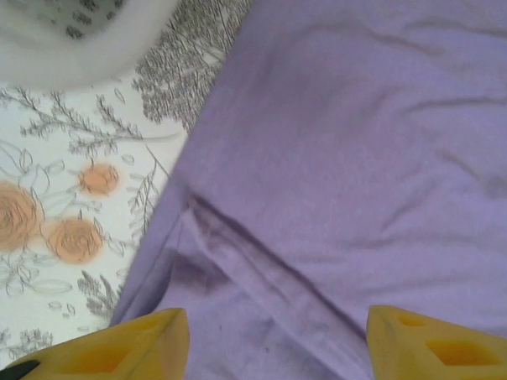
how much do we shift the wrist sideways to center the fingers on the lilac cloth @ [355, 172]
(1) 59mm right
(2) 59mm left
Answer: (1) 59mm right
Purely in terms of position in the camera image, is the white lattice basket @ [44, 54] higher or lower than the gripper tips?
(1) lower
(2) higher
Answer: (2) higher
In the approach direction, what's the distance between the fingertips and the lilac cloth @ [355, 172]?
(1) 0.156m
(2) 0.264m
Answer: (1) 0.156m
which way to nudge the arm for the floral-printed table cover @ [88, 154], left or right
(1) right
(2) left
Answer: (2) left
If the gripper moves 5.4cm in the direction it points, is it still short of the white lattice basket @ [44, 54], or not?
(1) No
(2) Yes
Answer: (1) No
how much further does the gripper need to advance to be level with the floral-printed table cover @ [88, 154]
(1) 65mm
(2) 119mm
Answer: (2) 119mm
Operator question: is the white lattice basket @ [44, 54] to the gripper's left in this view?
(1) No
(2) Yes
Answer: (2) Yes
